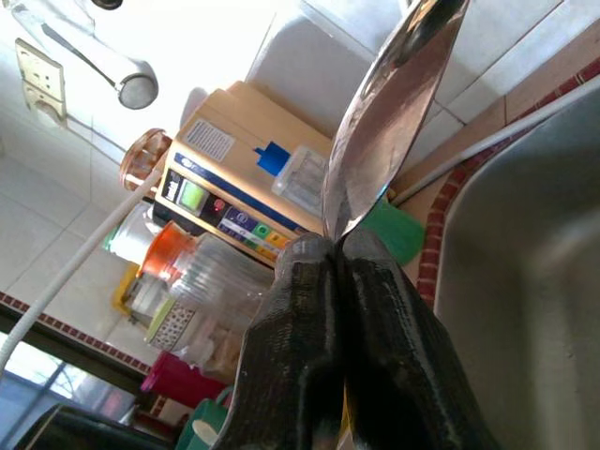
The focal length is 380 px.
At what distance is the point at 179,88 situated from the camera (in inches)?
24.36

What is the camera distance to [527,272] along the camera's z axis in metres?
0.428

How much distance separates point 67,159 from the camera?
0.930 meters

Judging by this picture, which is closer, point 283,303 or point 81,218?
point 283,303

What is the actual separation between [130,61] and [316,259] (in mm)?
656

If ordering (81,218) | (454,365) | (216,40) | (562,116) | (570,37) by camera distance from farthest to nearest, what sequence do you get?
(81,218)
(216,40)
(570,37)
(562,116)
(454,365)

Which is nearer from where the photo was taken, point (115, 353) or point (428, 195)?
point (428, 195)

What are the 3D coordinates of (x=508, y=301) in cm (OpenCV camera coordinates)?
(22.9, 8.7, 41.0)

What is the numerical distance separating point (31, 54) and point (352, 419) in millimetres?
866

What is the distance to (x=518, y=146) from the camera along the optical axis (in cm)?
38.0

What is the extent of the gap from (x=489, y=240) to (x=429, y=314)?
0.413 meters

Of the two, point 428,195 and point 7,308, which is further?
point 7,308

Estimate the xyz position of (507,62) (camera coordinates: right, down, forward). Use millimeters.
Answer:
(230, -176, 414)

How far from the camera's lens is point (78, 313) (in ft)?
2.989

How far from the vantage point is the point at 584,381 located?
34.9cm

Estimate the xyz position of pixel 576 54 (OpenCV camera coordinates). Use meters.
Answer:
(0.266, -0.160, 0.360)

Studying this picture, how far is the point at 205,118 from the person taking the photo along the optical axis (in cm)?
43.9

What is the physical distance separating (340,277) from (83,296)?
1025 mm

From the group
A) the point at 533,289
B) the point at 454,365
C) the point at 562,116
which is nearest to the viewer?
the point at 454,365

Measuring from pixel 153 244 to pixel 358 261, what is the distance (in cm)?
41.4

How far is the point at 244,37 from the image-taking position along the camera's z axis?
1.660 feet

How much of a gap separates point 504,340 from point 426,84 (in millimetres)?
381

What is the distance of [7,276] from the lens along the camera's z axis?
0.914 meters
